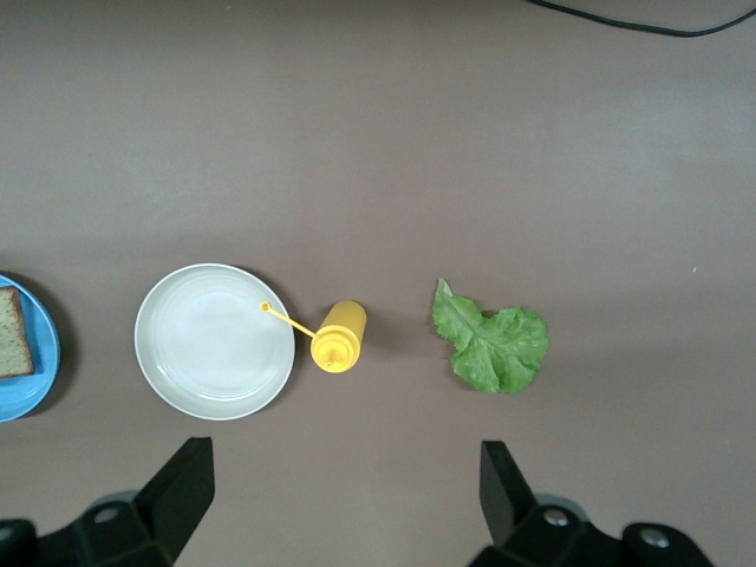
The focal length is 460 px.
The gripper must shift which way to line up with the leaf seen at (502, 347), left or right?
right

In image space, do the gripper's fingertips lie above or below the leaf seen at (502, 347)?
below

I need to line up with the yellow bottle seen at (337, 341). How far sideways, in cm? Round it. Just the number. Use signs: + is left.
3

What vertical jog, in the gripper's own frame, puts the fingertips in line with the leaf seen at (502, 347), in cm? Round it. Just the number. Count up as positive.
-6

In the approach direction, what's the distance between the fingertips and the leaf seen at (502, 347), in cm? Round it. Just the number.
40

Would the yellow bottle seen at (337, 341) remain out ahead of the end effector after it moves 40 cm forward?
no

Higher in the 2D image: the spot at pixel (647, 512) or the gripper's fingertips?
the gripper's fingertips

